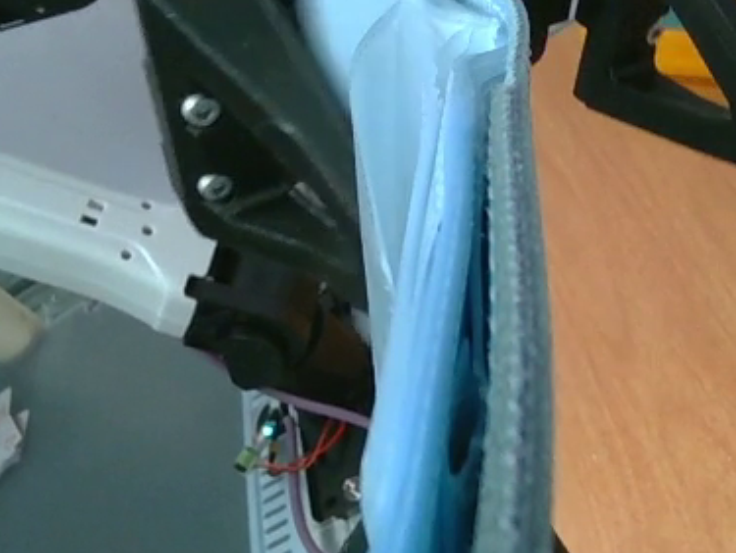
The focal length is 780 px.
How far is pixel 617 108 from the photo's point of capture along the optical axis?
0.670ft

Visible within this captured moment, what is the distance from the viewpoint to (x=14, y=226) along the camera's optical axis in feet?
1.36

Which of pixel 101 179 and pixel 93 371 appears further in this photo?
pixel 101 179

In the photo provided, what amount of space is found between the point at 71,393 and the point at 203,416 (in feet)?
0.59

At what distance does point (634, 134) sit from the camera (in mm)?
530

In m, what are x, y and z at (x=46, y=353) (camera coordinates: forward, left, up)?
(0.783, 0.310, -0.075)

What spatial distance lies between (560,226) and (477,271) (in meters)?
0.46

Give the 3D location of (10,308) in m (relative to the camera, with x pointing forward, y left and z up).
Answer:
(0.788, 0.345, -0.031)

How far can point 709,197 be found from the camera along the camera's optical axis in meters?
0.47

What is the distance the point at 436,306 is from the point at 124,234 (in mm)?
384

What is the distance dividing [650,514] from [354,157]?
0.33m

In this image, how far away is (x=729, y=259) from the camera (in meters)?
0.43

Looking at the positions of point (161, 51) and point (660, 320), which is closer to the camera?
point (161, 51)

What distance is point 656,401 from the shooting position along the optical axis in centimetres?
41.4

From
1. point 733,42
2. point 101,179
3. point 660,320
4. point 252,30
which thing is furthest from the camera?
point 101,179

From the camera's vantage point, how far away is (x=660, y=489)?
1.268ft

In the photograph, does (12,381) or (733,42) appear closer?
(733,42)

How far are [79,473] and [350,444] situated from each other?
0.889 feet

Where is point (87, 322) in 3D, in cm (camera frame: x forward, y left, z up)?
(77.7, 26.9, -4.4)

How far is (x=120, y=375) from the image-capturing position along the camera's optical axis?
698 millimetres

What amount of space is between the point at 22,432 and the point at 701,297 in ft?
1.96

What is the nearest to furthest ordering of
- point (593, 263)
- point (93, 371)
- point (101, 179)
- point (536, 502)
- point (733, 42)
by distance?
point (536, 502) → point (733, 42) → point (593, 263) → point (93, 371) → point (101, 179)

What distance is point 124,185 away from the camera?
786 mm
